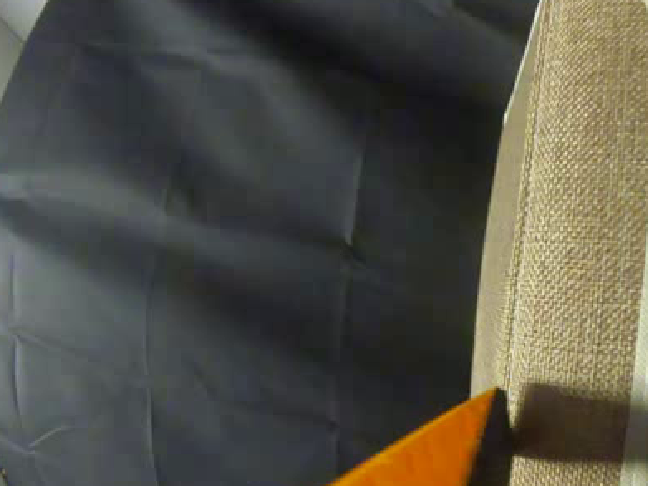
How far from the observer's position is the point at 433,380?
2.863 ft

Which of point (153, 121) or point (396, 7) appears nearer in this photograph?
point (396, 7)

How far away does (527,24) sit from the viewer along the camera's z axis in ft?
2.752

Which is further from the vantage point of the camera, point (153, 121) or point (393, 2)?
point (153, 121)

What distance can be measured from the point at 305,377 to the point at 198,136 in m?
0.516

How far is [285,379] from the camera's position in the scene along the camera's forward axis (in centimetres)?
93.0

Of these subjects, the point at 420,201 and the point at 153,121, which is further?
the point at 153,121

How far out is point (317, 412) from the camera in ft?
2.999

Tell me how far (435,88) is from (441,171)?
17.8cm

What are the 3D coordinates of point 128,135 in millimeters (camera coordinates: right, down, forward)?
(-417, -217, 1046)

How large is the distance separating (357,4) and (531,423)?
96.0 cm

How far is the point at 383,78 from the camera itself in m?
0.940

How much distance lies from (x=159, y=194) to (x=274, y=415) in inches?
19.04

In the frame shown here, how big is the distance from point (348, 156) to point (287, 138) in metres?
0.120

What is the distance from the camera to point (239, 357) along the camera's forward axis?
0.951 metres

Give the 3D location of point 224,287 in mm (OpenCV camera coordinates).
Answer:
(-183, 91, 966)

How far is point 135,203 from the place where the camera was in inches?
40.46

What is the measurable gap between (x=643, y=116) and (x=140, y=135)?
104.8 centimetres

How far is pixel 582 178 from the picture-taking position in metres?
0.130

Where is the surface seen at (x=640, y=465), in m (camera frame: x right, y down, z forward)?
(0.072, 0.070, 0.114)

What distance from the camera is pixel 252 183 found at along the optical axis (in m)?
0.967
